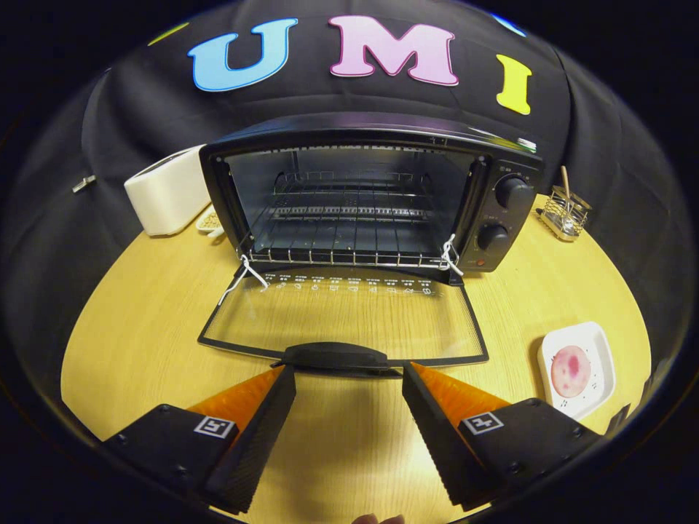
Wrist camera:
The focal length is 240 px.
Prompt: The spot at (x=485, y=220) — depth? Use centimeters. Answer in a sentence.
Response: The z-distance from the camera to the spot at (x=485, y=220) is 21.6 cm.

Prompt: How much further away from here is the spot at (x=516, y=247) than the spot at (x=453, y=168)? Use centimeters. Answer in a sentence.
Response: Subtracting the depth of the spot at (x=453, y=168) from that of the spot at (x=516, y=247) gives 11.7 cm.

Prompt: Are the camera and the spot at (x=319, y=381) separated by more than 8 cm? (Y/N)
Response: Y

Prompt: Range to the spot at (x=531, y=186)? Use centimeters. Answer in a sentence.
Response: Relative to the camera, the spot at (x=531, y=186) sits at a depth of 17.5 cm.

